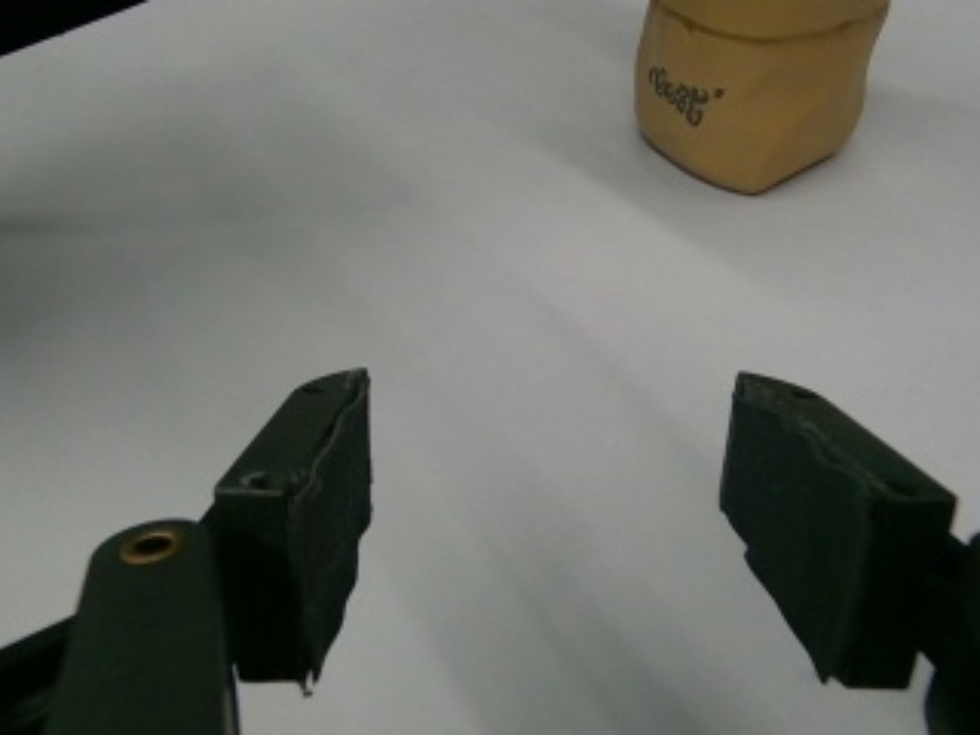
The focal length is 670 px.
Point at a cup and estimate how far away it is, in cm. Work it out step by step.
Location: (754, 84)
Edges: (635, 98), (862, 98)
Apparent size = 862 - 635 = 227 px
Physical size ≈ 7.9 cm
Distance = focal length · physical size / apparent size = 670 · 7.9 / 227 = 23.3 cm
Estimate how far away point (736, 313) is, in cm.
21.1
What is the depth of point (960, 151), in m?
0.240
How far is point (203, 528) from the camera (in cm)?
7.1
